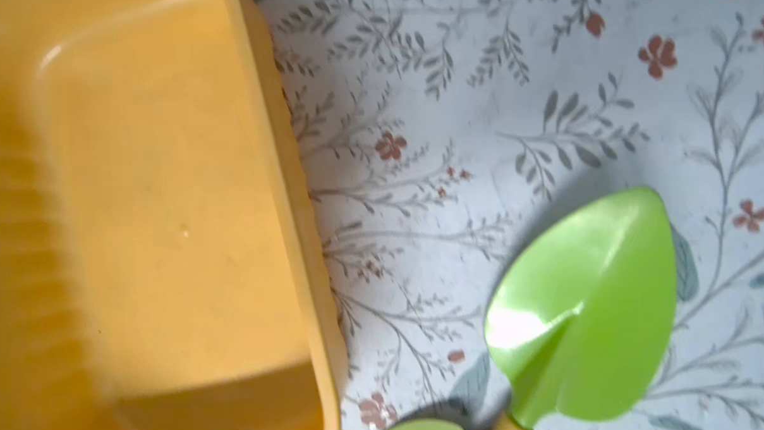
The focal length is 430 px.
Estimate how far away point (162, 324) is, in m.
0.232
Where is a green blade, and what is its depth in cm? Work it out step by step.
Pixel: (577, 324)
Edge pixels: (566, 217), (601, 420)
Apparent span = sqrt((601 - 566)**2 + (420 - 217)**2) = 206 px
Physical span ~ 9.2 cm
Distance = focal length * physical span / apparent span = 430 * 9.2 / 206 = 19.2 cm
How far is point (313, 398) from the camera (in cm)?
22.2
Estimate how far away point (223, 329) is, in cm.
22.9
